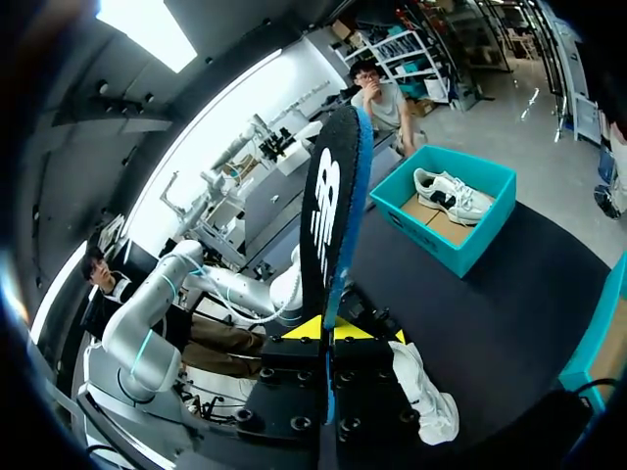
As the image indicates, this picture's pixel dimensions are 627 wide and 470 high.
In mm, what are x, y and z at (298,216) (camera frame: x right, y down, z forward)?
(-184, -145, 1222)

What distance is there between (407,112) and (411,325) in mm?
1433

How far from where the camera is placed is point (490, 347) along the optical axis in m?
0.304

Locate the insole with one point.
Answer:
[328, 216]

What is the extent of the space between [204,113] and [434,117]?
14.290ft

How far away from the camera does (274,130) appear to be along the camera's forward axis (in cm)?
358.3

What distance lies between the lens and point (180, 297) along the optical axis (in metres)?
4.342

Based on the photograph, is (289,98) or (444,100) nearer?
(444,100)

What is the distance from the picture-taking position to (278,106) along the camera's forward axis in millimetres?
3641

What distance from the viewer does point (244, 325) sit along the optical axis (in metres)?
2.169

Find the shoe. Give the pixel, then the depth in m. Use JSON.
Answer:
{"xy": [421, 393], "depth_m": 0.291}

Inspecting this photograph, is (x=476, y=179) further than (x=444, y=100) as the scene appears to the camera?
No

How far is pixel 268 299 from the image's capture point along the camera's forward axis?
1.852 ft

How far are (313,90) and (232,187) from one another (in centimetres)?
259.0

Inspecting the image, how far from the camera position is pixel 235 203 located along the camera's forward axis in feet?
12.980

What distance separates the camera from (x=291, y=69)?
3.289m

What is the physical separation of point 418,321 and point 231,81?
4861 mm

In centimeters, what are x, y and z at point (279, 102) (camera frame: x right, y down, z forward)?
(-105.8, -298.3, 360.3)

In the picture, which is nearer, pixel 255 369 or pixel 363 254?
pixel 363 254
